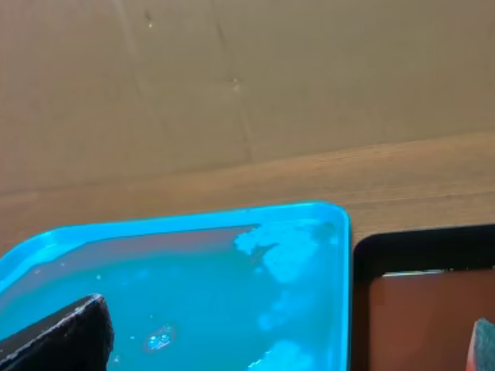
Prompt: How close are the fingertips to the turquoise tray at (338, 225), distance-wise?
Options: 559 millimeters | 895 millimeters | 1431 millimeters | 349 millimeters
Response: 349 millimeters

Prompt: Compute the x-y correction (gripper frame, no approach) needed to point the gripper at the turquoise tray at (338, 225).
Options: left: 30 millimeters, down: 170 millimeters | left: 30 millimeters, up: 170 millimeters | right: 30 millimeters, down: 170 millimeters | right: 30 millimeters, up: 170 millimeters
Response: right: 30 millimeters, down: 170 millimeters

